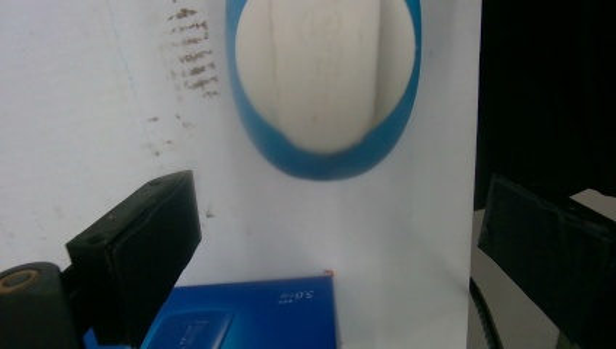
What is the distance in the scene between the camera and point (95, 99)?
280mm

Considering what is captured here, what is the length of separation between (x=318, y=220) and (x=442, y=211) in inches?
4.72

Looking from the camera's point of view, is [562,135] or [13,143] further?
[562,135]

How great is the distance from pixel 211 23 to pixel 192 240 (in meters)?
0.225

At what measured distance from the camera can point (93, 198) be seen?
1.017 ft

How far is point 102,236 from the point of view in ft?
0.209

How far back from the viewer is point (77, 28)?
26.3 cm

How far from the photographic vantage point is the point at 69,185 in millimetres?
306

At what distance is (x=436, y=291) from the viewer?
333mm

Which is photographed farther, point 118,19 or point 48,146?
point 48,146

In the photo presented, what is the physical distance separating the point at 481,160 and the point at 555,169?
9.5cm

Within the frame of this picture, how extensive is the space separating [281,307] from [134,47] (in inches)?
10.32

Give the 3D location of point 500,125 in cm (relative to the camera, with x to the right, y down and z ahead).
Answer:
(23.5, -6.0, 38.4)

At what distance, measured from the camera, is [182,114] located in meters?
0.282

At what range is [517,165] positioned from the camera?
397 mm

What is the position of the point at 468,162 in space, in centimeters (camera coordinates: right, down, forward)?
(14.7, -1.2, 28.9)

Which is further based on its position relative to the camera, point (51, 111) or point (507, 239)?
point (51, 111)
